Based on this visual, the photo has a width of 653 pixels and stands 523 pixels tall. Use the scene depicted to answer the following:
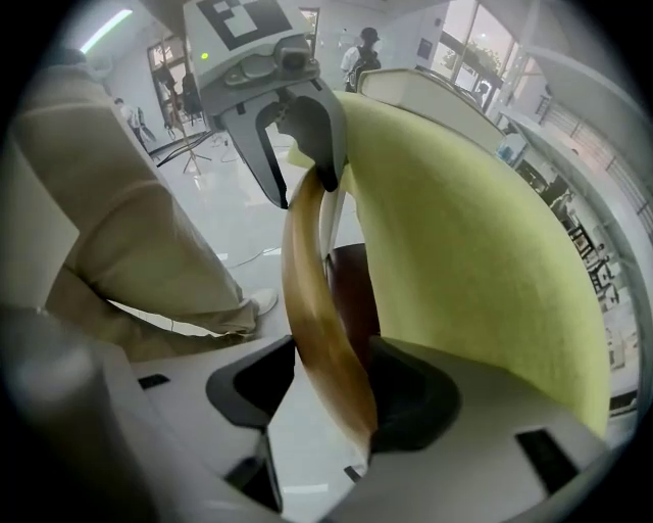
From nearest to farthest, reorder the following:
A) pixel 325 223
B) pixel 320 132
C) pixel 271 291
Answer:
1. pixel 320 132
2. pixel 325 223
3. pixel 271 291

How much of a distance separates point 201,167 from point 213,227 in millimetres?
1310

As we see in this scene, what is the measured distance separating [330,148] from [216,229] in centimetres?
133.4

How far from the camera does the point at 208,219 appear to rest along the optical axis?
1.138m

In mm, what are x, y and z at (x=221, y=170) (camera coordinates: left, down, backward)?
(1302, -1110, -1498)

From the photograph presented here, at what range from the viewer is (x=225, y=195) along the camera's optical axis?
1.288 metres

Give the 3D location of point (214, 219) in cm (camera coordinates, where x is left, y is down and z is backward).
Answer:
(99.2, -36.6, -114.1)

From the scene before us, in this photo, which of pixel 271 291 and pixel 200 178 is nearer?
pixel 271 291

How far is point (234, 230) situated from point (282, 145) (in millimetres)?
1573

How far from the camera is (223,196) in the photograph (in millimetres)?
1283

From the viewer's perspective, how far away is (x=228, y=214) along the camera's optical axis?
117.5 centimetres

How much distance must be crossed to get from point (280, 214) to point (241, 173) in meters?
0.901

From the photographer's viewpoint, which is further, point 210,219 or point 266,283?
point 210,219

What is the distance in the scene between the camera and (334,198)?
0.403 metres

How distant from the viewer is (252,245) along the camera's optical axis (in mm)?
1030

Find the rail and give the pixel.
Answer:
(312,297)

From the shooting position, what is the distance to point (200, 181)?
1.394m

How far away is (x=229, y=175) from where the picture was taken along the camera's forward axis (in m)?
1.452
